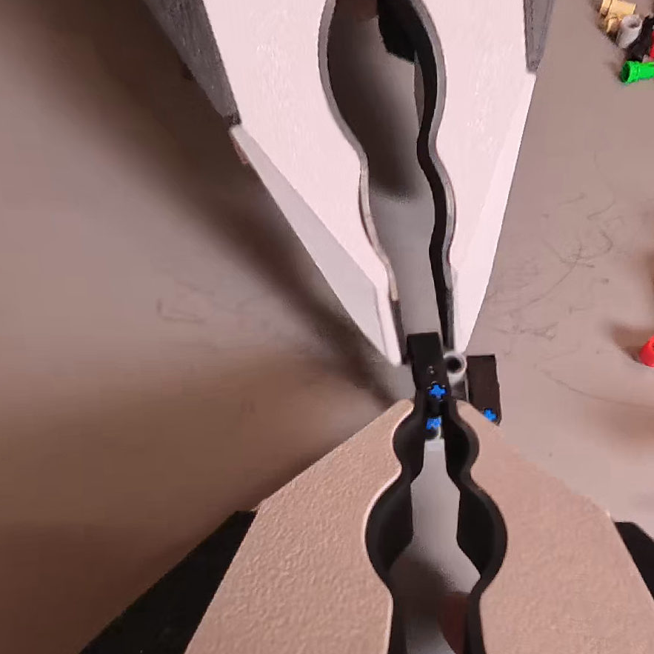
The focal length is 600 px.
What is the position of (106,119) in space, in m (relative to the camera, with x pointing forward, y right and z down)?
(0.242, -0.071, -0.065)

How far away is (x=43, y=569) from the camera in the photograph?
0.544ft

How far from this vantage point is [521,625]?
0.218 ft

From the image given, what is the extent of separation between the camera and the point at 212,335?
0.640ft

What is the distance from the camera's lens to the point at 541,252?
0.193 meters

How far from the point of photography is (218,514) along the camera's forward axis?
0.166 meters

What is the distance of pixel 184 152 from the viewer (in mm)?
231

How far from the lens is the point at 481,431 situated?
0.371ft

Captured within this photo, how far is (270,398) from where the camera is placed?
182 mm

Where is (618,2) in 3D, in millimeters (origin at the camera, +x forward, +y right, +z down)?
(234, 110, -116)

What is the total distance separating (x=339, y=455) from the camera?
0.358 feet
